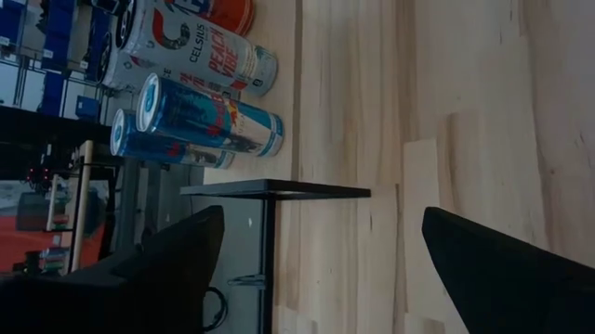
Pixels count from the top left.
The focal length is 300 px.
What is the white can at pixel x=168, y=37's position relative to the fingertips, in the tool frame?
a. left 12.5 centimetres, then up 7.5 centimetres, then forward 18.7 centimetres
b. right 12.5 centimetres, then up 7.5 centimetres, then forward 18.7 centimetres
c. left 12.5 centimetres, then down 7.5 centimetres, then forward 18.7 centimetres
d. right 12.5 centimetres, then down 7.5 centimetres, then forward 18.7 centimetres
=> a
